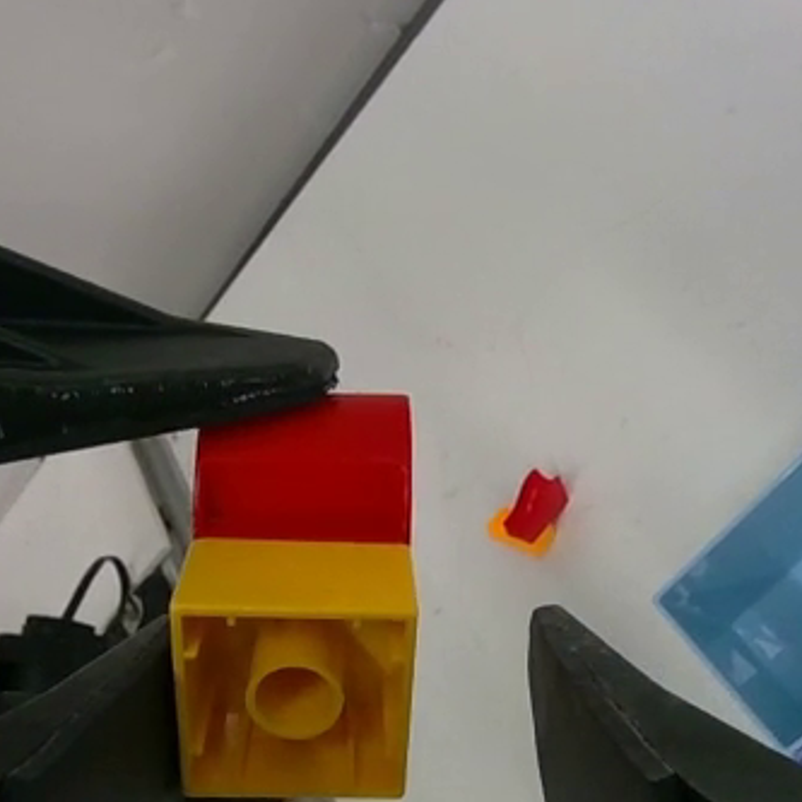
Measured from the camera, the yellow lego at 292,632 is 12.3 centimetres away.
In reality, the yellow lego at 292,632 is 3.0 centimetres wide.
